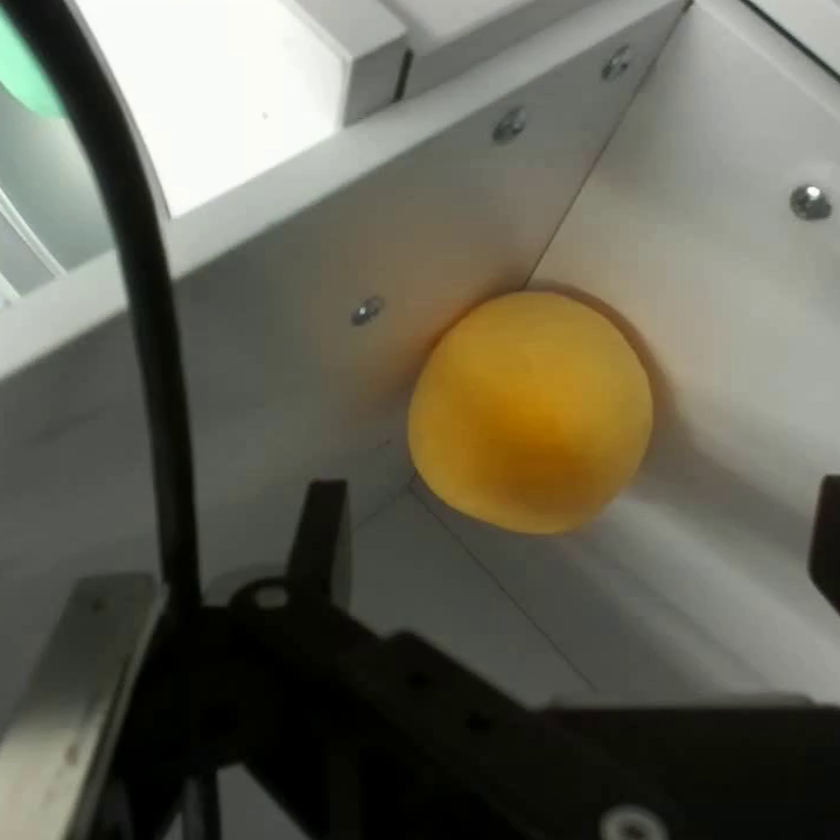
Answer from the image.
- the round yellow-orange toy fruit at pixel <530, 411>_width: 7 centimeters.
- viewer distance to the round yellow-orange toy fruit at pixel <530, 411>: 22 centimeters.
